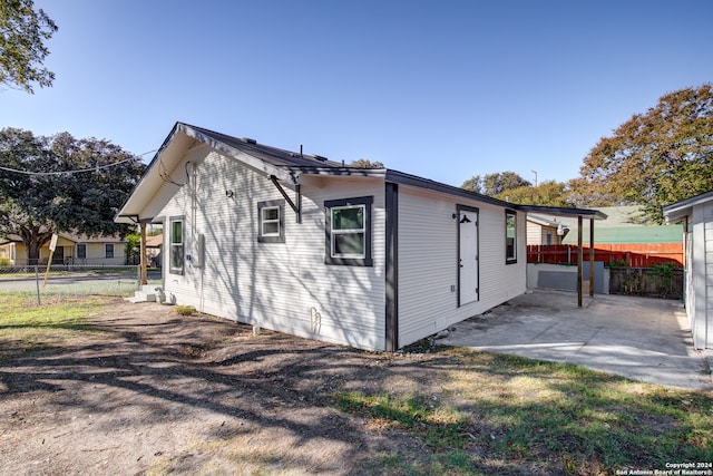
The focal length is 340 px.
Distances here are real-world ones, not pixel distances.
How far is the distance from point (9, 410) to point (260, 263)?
168 inches

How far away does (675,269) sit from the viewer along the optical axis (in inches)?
413

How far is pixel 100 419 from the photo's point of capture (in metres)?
3.52

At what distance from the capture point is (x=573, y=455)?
2766mm

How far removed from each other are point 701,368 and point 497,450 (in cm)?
388

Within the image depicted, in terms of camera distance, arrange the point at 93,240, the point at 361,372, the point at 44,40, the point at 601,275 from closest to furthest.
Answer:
the point at 361,372
the point at 44,40
the point at 601,275
the point at 93,240

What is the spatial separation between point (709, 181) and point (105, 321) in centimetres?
2593

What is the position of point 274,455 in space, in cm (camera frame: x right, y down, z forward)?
(-68, 180, 285)

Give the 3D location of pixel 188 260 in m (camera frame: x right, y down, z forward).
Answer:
(-4.58, 0.61, 9.39)

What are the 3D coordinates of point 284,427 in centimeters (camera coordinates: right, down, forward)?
(-69, 182, 331)

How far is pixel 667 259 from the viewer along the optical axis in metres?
11.2

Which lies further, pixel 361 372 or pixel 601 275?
pixel 601 275

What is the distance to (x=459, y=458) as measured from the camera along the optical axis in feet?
9.03

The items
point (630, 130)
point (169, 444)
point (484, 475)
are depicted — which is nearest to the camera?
point (484, 475)

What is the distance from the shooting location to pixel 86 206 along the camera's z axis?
2397 centimetres

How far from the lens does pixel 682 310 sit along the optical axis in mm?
8555

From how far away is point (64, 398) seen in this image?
159 inches

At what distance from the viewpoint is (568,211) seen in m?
8.39

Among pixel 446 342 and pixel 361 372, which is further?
pixel 446 342

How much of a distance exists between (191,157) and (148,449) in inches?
307

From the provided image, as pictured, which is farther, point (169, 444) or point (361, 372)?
point (361, 372)

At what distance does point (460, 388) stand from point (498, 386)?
0.47 m

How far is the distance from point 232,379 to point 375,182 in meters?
3.57
